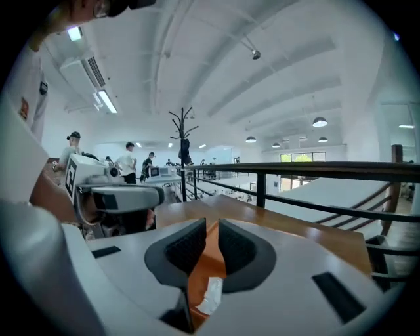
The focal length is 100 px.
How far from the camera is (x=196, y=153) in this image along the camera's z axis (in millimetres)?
6384

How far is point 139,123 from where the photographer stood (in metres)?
4.149

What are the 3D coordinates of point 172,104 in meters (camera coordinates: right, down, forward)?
(-1.788, -3.170, 4.061)

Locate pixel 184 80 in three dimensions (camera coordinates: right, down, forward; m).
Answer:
(-0.943, -3.230, 2.779)

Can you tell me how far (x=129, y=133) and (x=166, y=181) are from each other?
14.670ft

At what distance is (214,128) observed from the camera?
601.3 cm

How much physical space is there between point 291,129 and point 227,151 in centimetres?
526.0

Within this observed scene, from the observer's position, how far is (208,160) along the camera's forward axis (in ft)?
22.059

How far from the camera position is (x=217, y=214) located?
0.549 meters

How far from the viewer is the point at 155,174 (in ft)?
7.986

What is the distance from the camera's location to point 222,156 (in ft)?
22.959

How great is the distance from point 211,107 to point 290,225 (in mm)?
5794

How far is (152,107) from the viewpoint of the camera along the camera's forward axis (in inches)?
146.60

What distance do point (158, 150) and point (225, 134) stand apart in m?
4.534

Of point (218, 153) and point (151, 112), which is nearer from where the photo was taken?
point (151, 112)

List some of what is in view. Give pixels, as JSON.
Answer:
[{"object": "white ceiling", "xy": [262, 71]}, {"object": "dark railing", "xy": [315, 172]}]

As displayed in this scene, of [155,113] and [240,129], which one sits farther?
[240,129]

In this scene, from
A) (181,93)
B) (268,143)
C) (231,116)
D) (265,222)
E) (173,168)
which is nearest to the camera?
(265,222)
